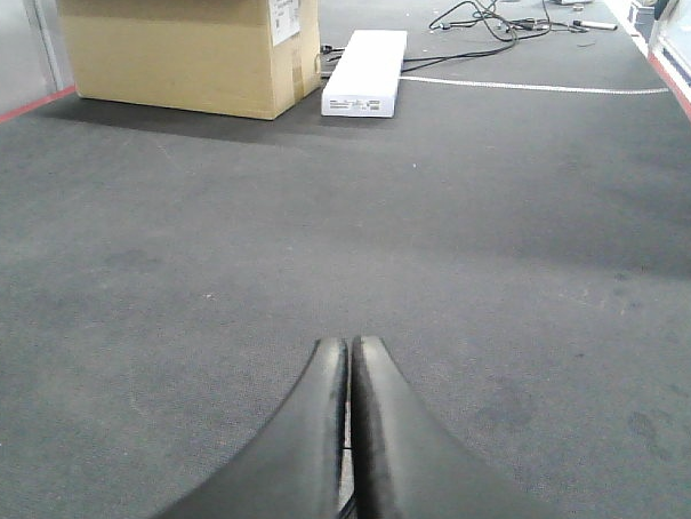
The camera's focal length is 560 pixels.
point <284, 24> depth: 40.8 inches.
real distance point <284, 24> to point <337, 52>: 19.7 inches.
point <175, 122> observed depth: 42.2 inches.
more distant: point <337, 52> or point <607, 172>: Point <337, 52>.
measured depth of point <565, 42>: 61.0 inches.
nearer of point <669, 274> and point <26, 413>: Point <26, 413>.
Euclidean distance point <175, 122> to point <669, 274>: 33.9 inches.
dist point <565, 42> to point <607, 172>: 33.9 inches.
